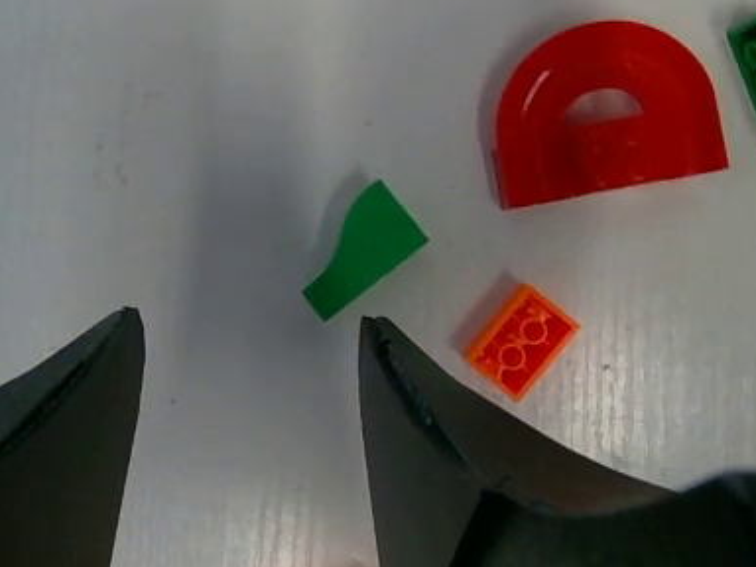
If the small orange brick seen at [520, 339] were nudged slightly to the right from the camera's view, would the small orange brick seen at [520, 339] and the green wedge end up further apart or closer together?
Further apart
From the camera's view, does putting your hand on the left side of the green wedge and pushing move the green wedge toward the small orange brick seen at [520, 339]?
Yes
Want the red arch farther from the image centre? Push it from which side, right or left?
Left
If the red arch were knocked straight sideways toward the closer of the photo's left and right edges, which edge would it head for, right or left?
Right
